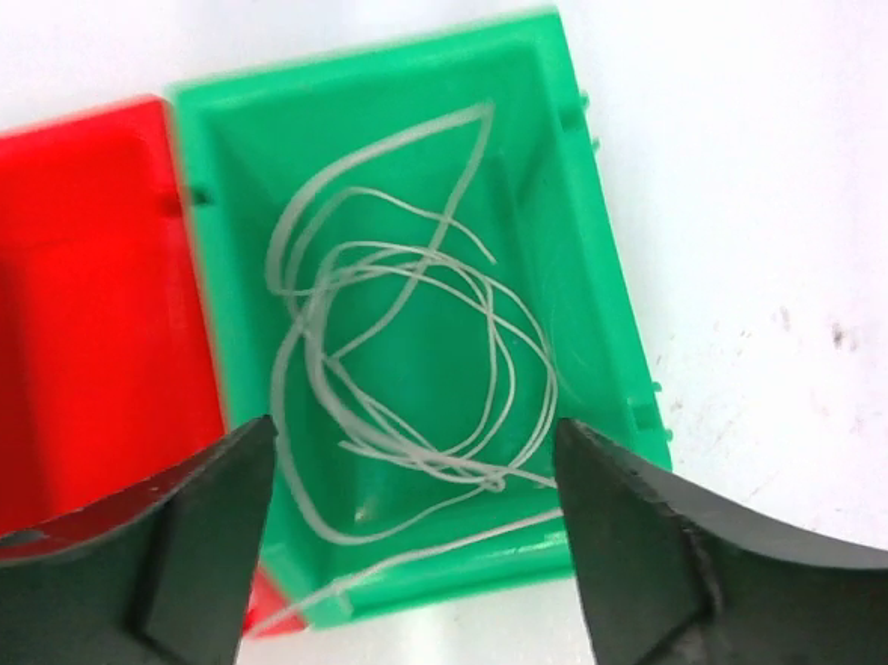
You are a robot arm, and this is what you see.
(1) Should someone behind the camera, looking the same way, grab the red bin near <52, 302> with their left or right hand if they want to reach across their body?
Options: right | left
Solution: right
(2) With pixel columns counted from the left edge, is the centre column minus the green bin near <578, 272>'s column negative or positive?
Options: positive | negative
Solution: negative
